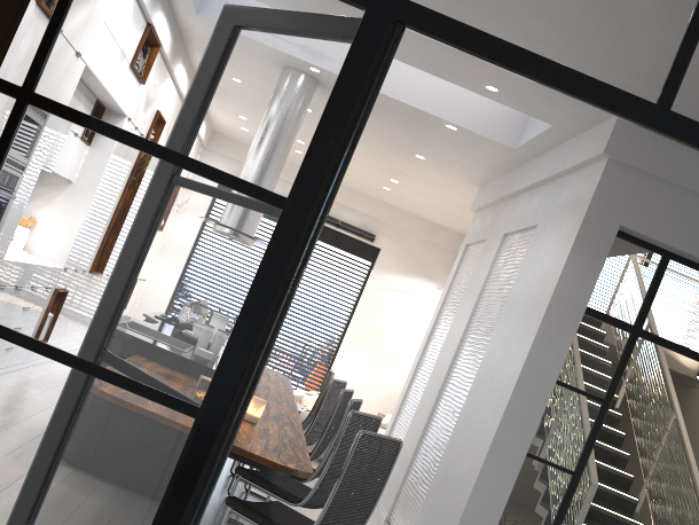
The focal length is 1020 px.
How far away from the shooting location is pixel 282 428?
17.6ft

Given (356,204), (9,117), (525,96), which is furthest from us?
(356,204)

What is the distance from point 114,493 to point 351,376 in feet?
41.5

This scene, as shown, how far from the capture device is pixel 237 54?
231cm

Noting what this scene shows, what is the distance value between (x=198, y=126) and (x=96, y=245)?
0.36 metres

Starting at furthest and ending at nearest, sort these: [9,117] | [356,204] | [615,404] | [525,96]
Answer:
[356,204] → [615,404] → [525,96] → [9,117]

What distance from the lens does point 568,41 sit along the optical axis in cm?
237

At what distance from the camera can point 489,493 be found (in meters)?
6.52

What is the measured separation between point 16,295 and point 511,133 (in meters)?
6.83

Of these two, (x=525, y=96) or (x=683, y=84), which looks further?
(x=525, y=96)

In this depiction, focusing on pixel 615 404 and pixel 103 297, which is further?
pixel 615 404

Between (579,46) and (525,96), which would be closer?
(579,46)

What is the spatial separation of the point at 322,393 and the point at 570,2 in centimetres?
705

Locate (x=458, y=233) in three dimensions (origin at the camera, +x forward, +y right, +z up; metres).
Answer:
(15.00, 1.59, 0.42)

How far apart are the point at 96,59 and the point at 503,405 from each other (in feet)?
15.8

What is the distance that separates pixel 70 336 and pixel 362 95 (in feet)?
2.81

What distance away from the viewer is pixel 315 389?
15000 mm

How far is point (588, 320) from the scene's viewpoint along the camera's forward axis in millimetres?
6810

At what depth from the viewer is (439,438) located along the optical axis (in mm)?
8192

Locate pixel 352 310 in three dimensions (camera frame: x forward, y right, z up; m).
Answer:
(15.02, 0.04, -0.70)

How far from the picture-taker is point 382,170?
40.4 feet

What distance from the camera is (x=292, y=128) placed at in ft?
7.60

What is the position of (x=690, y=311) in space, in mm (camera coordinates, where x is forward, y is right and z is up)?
(6863, 2252, -325)
